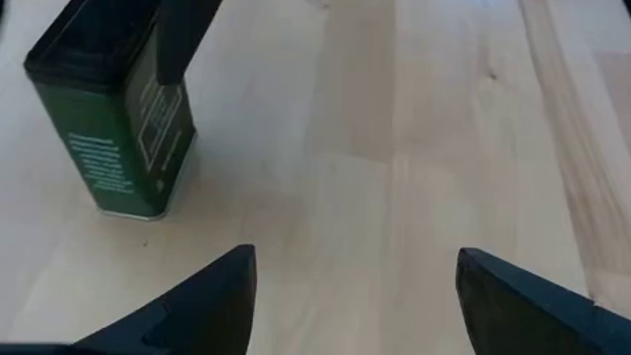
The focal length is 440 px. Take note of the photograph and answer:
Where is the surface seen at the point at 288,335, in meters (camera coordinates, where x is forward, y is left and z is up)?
(0.171, 0.011, -0.062)

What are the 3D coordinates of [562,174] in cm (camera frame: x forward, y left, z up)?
(24.0, -13.3, 0.1)

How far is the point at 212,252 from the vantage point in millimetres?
188

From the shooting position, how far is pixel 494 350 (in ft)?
0.285

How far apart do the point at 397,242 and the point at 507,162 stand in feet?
0.280

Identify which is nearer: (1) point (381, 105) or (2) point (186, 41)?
(2) point (186, 41)

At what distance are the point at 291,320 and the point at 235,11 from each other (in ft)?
0.672

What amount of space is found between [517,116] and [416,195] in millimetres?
93

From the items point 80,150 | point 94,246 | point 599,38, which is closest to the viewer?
point 80,150

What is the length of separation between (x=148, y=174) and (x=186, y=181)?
3.6cm

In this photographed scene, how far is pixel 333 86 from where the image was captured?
0.258 m

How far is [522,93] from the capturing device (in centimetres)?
27.6

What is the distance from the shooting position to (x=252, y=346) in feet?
0.548

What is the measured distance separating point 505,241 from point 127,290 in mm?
171

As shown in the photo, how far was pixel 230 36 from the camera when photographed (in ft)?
0.897

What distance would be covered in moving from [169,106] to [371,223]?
10.3 cm

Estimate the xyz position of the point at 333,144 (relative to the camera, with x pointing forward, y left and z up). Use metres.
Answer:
(0.232, -0.009, 0.017)

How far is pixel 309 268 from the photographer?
190mm

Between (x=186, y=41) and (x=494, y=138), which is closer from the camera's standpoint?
(x=186, y=41)

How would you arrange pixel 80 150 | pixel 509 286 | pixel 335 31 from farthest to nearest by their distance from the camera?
1. pixel 335 31
2. pixel 80 150
3. pixel 509 286

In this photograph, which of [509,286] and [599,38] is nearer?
[509,286]

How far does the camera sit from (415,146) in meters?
0.239

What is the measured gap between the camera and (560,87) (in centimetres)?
28.4
